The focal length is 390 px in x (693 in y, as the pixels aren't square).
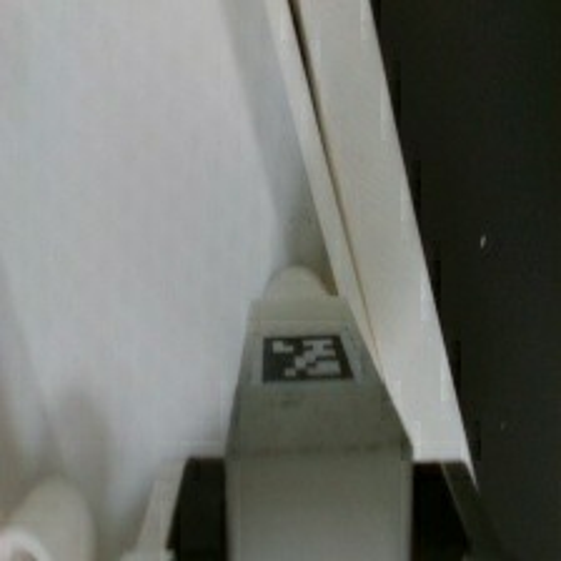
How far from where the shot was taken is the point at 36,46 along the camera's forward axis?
0.16 meters

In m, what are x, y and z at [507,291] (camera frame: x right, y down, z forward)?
(0.089, 0.004, 0.159)

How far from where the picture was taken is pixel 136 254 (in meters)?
0.16

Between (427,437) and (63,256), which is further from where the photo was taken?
(63,256)

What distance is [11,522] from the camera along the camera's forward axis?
154 mm

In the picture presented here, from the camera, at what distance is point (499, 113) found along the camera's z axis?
0.505 ft

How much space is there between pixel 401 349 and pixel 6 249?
16.0 cm

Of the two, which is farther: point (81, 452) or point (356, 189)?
point (81, 452)

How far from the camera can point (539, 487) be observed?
16.4 centimetres

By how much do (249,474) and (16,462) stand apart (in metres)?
0.16

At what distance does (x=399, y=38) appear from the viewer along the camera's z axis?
0.15 m

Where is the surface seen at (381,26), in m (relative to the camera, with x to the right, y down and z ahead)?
(0.037, -0.054, 0.153)

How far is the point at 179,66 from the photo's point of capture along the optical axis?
0.513 ft

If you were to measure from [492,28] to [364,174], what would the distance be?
0.07 metres

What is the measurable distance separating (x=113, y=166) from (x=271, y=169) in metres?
0.06

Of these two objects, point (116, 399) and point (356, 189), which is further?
point (116, 399)

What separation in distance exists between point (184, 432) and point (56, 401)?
0.06 meters

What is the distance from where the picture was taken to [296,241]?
0.16 m

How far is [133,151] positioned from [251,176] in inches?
1.88

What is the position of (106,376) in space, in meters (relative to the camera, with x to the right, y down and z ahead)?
(-0.075, 0.024, 0.167)

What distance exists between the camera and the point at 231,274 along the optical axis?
162 mm
